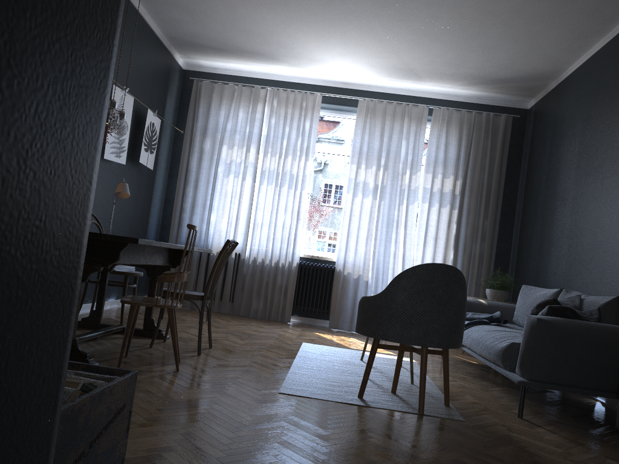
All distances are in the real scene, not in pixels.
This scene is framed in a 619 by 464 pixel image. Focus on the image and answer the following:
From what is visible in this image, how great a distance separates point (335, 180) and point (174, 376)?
168 inches

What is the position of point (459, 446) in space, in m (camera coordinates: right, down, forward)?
(0.66, 0.91, 2.37)

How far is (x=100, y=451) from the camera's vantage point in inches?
54.5

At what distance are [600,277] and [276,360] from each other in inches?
102

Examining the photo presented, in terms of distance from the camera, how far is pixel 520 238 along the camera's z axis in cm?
617

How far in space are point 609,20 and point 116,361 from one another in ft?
14.8

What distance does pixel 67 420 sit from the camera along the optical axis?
46.4 inches

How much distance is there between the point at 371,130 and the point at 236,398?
440 cm

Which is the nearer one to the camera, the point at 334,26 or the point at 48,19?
the point at 48,19

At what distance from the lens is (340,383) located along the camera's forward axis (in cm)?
332

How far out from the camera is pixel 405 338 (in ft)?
9.44

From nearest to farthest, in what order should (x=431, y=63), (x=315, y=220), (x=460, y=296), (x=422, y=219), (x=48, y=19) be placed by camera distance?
(x=48, y=19)
(x=460, y=296)
(x=431, y=63)
(x=422, y=219)
(x=315, y=220)

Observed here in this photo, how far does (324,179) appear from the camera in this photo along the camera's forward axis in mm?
6805

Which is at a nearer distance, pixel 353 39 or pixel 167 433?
pixel 167 433

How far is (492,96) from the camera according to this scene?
6.41m

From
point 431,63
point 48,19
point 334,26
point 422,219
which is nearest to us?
point 48,19

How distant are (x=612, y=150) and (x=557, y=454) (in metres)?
2.79

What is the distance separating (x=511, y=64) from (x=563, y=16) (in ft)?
3.52

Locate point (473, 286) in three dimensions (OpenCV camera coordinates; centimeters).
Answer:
(190, 54, 622)

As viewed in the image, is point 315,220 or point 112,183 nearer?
point 112,183

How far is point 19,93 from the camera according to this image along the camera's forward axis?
2.44ft

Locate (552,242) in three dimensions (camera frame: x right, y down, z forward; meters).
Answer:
(2.37, 0.02, 5.23)

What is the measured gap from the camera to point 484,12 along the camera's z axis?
14.7 feet
